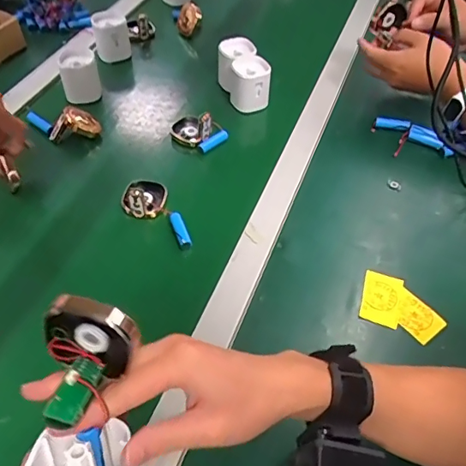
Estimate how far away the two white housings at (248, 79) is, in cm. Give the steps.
Edge pixels: (244, 37), (244, 113)
Physical size ~ 12.2 cm
Size in the image = 113 - 37 = 76 px
Focal length ~ 490 px
Distance = focal length * physical size / size in the image = 490 * 12.2 / 76 = 78.7 cm
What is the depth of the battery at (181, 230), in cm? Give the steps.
Edge pixels: (173, 211), (187, 248)
Physical size ~ 4.7 cm
Size in the image = sqrt((187 - 173)**2 + (248 - 211)**2) = 40 px
Distance = focal length * physical size / size in the image = 490 * 4.7 / 40 = 57.6 cm
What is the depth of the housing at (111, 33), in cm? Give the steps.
Edge pixels: (106, 10), (117, 62)
Physical size ~ 9.2 cm
Size in the image = sqrt((117 - 106)**2 + (62 - 10)**2) = 53 px
Distance = focal length * physical size / size in the image = 490 * 9.2 / 53 = 85.1 cm
